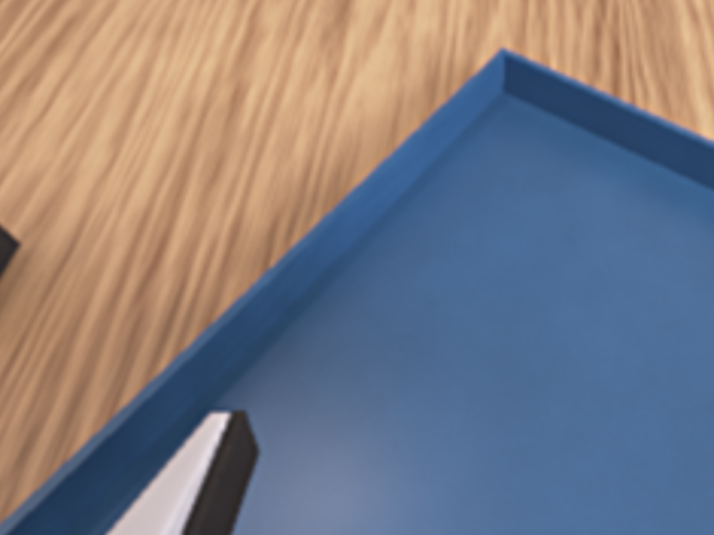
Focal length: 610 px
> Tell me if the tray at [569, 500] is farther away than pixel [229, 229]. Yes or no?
No.
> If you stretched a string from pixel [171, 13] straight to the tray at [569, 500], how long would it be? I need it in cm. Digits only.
24.9
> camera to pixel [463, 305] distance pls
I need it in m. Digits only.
0.176
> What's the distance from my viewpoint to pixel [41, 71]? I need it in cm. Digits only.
26.7
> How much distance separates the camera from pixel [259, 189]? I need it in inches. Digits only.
8.5
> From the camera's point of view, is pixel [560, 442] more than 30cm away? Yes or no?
No.
